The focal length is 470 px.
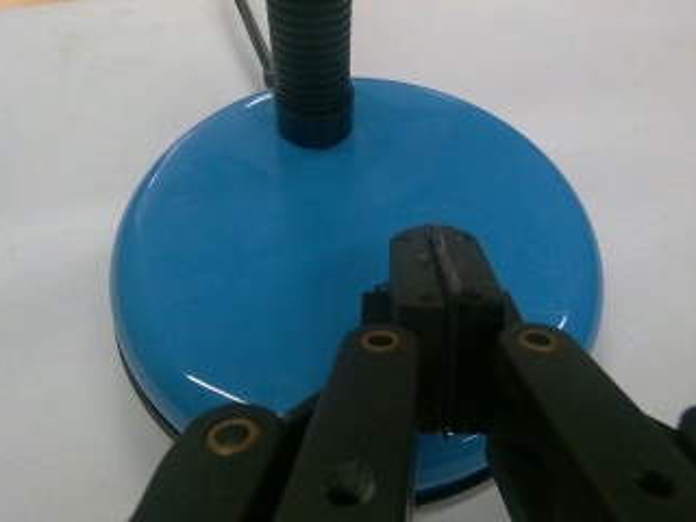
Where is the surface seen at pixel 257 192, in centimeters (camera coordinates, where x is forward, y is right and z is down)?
(13.4, -2.5, -1.9)

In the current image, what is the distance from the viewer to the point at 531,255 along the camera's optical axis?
12.2cm

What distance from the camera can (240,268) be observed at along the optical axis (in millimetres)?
120

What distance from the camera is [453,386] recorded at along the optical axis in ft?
0.26

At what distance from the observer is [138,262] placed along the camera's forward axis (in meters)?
0.12

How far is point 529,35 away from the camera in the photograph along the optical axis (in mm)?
232

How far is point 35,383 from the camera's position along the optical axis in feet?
0.42

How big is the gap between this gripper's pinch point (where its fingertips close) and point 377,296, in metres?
0.02

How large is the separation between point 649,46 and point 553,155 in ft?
0.36

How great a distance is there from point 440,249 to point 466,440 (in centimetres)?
3.7

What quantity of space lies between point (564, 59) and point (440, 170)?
132mm

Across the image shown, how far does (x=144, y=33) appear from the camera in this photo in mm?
227

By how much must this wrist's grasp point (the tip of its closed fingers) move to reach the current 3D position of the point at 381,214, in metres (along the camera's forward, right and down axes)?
(0.019, -0.008, -0.015)

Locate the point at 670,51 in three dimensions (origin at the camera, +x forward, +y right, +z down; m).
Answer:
(0.226, 0.164, -0.107)

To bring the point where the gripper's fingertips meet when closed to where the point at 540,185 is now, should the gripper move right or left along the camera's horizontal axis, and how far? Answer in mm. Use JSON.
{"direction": "right", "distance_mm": 39}

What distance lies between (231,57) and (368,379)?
19.3cm

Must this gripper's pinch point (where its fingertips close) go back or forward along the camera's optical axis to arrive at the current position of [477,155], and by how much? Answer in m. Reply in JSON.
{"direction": "forward", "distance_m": 0.032}

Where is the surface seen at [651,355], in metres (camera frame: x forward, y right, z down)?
(0.132, 0.089, 0.028)

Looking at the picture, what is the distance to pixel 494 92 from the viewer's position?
0.20 m

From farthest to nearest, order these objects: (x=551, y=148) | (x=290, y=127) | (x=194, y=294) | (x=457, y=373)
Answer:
(x=551, y=148), (x=290, y=127), (x=194, y=294), (x=457, y=373)

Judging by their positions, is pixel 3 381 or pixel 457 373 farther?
pixel 3 381

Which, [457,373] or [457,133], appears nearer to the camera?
[457,373]

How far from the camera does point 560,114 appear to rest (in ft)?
0.64

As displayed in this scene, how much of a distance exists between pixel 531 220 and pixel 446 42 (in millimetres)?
136

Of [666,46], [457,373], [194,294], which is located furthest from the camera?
[666,46]

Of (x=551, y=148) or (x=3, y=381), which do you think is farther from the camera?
(x=551, y=148)

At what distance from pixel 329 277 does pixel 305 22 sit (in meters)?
0.06
